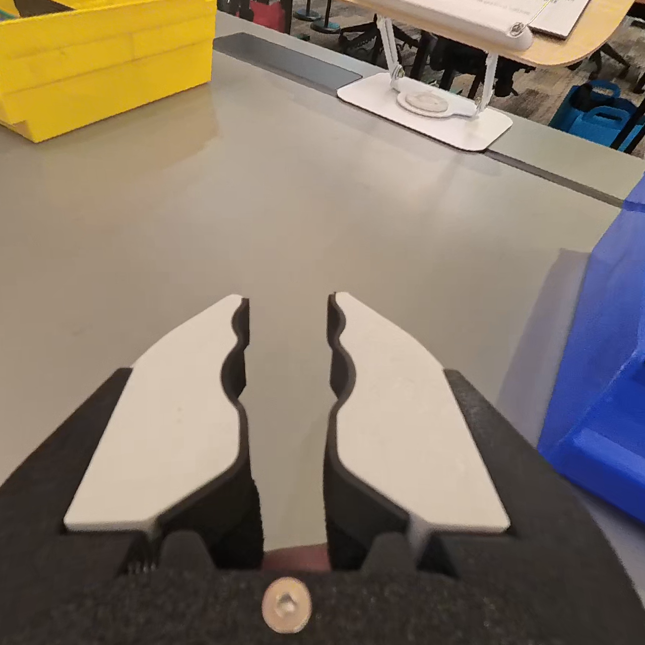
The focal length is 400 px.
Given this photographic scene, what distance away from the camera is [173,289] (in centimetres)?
29.0

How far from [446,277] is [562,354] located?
10.4 centimetres

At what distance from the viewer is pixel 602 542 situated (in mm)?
63

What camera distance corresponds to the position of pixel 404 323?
0.308 metres

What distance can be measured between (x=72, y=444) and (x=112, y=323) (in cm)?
21.2

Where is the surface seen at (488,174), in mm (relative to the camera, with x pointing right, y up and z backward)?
(194, 175, -495)

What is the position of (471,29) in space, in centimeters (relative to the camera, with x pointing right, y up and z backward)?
(15.1, 30.2, -43.1)

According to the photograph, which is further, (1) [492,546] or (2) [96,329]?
(2) [96,329]

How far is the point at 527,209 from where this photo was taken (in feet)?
1.491

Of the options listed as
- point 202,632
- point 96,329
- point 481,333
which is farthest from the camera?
point 481,333

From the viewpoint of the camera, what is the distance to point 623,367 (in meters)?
0.181

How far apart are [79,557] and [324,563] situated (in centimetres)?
16.0

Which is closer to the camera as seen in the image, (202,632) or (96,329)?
(202,632)

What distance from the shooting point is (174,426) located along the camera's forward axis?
2.99 inches

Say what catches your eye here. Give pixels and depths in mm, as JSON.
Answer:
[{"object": "grey table", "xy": [176, 213], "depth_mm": 348}, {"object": "yellow bin", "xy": [104, 58], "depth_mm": 395}]

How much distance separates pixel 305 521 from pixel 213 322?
0.460 feet

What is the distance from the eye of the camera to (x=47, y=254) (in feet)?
0.950

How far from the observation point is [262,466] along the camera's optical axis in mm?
216
